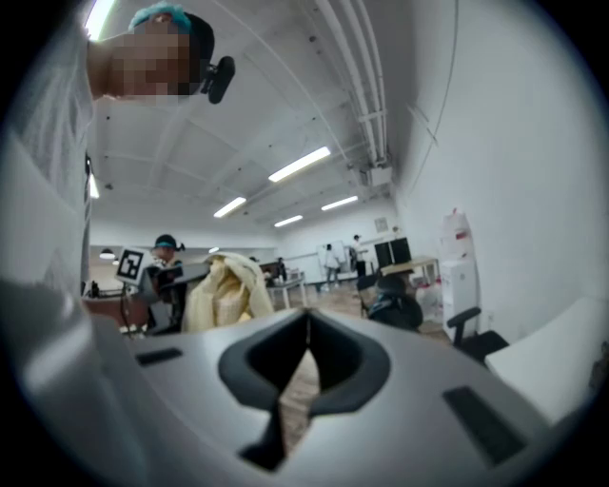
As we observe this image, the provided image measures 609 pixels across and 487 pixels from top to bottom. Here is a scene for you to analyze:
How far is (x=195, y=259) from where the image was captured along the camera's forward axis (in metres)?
4.940

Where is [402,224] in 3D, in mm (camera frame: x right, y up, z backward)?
(3286, 518, -4494)

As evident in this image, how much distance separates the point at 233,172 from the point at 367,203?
481.5cm

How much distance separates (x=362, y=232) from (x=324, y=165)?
321.3 cm

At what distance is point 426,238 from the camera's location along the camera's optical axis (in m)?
2.310

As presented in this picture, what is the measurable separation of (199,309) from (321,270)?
6.252m

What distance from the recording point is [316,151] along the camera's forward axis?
6.817ft

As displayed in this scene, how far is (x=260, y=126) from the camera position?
219.3cm

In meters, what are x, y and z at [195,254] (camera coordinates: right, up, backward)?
(-4.521, -0.592, -4.919)

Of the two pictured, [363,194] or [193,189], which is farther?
[363,194]

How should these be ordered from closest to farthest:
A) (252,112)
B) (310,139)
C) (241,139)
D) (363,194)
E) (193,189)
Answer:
(252,112) → (241,139) → (310,139) → (193,189) → (363,194)

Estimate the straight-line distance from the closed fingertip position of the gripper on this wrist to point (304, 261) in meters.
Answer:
6.553

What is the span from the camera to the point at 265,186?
4.161 meters

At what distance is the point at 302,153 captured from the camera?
3.099 metres

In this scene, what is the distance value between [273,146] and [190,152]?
6.003 feet

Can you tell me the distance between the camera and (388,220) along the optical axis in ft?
16.696

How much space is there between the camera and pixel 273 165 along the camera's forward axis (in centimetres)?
334.0

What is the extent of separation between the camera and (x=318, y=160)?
10.594 feet

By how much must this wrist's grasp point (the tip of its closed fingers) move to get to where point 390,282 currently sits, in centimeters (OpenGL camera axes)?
(39.0, -14.3, -49.3)

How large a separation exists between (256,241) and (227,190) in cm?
266.4

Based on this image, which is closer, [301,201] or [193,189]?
[193,189]

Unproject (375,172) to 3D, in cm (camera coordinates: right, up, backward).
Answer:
(157.7, 157.2, -300.9)

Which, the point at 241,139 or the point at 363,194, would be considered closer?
the point at 241,139

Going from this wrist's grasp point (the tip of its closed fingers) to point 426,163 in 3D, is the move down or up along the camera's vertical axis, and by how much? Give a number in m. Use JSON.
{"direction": "up", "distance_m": 1.073}

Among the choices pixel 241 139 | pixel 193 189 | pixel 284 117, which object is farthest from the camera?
pixel 193 189

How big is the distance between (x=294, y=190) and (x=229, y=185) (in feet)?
6.589

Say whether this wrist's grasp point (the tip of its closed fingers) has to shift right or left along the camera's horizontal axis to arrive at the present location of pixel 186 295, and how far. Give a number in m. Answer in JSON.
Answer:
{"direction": "left", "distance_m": 0.224}
